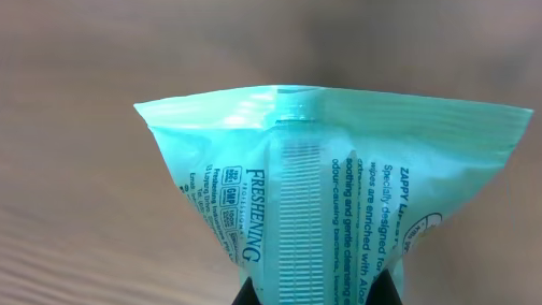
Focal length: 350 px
The camera is separated from the point at 515,60 by 23 cm.
The camera is separated from the point at 495,235 by 22 cm.
The camera is separated from the point at 222,106 by 8 cm.
The camera is separated from the point at 332,97 by 8 cm.
The camera is separated from the point at 294,262 by 7 cm.
